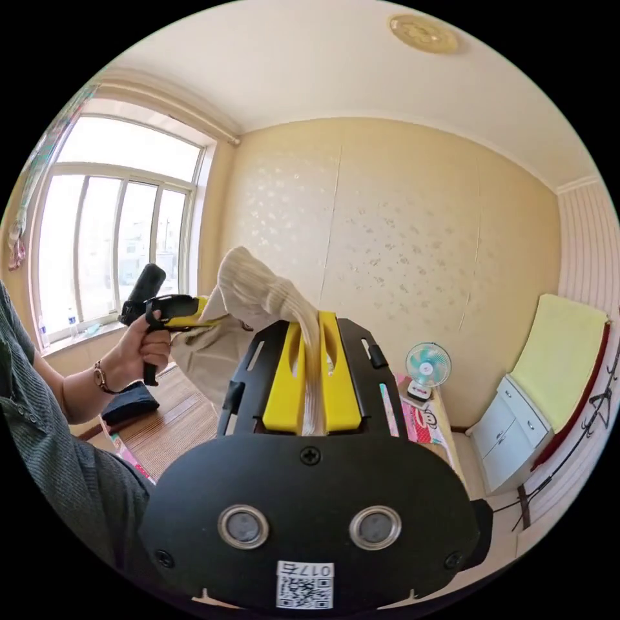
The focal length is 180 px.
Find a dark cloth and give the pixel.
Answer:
(130, 400)

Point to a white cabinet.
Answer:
(510,432)

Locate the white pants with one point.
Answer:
(256, 284)

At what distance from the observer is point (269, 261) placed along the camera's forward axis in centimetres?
176.4

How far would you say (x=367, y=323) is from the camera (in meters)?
1.45

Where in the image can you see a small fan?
(427, 365)

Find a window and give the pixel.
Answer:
(109, 238)
